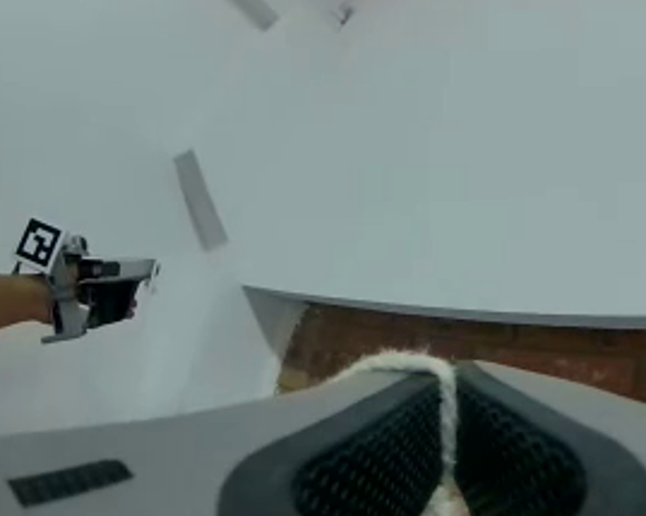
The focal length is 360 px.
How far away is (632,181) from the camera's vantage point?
11.06 inches

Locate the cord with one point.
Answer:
[450, 428]

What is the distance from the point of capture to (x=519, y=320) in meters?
0.374

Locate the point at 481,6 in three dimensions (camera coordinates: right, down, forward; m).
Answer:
(0.306, -0.539, 0.599)

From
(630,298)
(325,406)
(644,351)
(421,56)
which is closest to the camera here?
(325,406)

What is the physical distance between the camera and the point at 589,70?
0.356m

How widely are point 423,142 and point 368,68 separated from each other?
1.275 feet

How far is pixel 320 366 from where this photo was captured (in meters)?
0.789

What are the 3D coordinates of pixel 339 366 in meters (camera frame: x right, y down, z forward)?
(0.028, 0.217, 0.746)

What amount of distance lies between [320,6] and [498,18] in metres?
0.728

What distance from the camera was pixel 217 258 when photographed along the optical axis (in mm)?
885

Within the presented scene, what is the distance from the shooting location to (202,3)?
2.969 ft

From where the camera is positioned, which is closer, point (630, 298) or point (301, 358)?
point (630, 298)

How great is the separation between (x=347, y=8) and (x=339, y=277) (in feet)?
3.457

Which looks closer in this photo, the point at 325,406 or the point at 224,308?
the point at 325,406

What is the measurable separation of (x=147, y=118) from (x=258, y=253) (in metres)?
0.428

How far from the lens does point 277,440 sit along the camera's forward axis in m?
0.079

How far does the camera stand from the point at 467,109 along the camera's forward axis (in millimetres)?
514
